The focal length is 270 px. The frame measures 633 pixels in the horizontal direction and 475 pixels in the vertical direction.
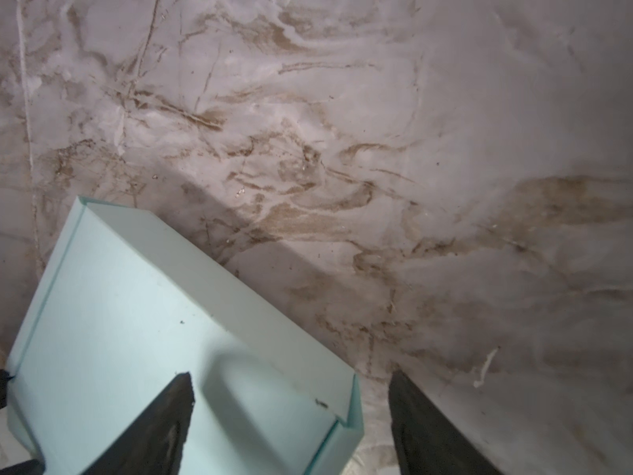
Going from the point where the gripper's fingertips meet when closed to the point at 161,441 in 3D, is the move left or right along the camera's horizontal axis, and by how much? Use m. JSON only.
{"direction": "left", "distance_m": 0.032}

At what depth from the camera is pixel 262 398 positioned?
94 mm

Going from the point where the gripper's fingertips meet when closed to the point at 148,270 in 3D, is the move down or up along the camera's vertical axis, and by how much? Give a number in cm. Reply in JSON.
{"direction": "up", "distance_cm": 3.6}

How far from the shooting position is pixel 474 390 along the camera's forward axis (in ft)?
0.410

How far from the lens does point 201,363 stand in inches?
3.96

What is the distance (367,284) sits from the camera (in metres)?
0.137

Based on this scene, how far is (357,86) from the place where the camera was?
14.5 centimetres

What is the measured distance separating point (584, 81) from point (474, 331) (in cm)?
11.2

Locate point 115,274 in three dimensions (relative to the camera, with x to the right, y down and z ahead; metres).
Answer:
(-0.093, 0.016, 0.114)

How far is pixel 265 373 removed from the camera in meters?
0.095

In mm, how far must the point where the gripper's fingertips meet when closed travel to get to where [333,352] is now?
45

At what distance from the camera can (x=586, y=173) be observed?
0.407 feet

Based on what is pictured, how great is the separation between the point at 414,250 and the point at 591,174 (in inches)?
2.96

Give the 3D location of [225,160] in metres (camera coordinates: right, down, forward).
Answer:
(-0.056, -0.044, 0.157)

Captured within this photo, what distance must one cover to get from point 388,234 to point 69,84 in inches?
10.16

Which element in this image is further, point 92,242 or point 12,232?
point 12,232

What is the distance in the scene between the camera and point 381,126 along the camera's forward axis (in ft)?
0.463

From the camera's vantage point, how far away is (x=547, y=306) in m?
0.123

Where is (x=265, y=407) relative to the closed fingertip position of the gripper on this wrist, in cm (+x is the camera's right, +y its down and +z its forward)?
(-0.8, 0.7, -0.1)

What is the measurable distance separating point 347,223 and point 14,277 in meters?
0.258

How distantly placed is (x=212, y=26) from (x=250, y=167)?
95 millimetres

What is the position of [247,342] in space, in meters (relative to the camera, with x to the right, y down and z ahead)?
(-0.026, 0.037, 0.099)

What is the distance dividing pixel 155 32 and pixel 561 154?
24.6cm

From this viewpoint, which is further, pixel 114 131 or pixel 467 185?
pixel 114 131

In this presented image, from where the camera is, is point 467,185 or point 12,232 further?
point 12,232
